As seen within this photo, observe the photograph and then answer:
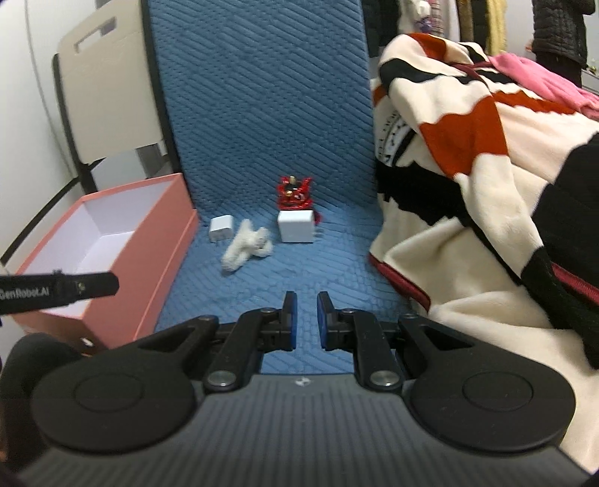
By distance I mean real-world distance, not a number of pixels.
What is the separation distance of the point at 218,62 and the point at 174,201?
0.834 ft

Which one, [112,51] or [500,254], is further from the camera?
[112,51]

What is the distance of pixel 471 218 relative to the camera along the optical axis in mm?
203

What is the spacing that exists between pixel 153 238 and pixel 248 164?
0.708 ft

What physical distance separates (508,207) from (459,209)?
0.055m

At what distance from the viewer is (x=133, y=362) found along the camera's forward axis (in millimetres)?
55

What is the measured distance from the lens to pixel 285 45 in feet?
1.220

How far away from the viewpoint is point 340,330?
9.3 centimetres

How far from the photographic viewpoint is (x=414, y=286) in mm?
257

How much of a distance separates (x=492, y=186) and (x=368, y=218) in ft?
0.989

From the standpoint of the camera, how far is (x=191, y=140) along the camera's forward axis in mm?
459

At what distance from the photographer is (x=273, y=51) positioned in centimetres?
37.8

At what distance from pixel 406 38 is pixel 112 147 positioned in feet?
2.171

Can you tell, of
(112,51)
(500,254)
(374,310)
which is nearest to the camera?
(500,254)

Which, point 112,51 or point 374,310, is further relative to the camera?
point 112,51

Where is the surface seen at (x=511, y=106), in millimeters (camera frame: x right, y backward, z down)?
(261, -246, -154)

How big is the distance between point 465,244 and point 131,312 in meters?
0.387

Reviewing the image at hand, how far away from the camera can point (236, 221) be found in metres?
0.534

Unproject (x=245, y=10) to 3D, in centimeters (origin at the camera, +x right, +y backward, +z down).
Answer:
(-9.1, -33.8, -35.5)

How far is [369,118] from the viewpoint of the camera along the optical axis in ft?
1.392

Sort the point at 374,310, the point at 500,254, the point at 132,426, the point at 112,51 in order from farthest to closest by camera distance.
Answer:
the point at 112,51
the point at 374,310
the point at 500,254
the point at 132,426

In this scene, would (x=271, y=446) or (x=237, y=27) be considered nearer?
(x=271, y=446)

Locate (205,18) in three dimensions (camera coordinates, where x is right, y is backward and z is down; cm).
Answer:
(-16.0, -34.3, -35.3)
